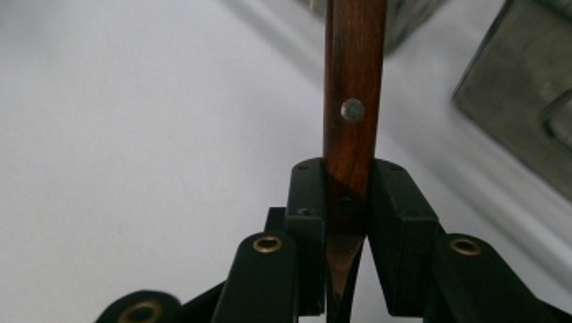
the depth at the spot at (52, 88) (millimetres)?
215
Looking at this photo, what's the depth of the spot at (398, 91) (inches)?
6.9
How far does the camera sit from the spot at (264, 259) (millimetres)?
64
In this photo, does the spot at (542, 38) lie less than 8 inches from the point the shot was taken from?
yep
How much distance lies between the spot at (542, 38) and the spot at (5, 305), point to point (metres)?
0.246
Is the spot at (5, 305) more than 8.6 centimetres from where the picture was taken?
yep
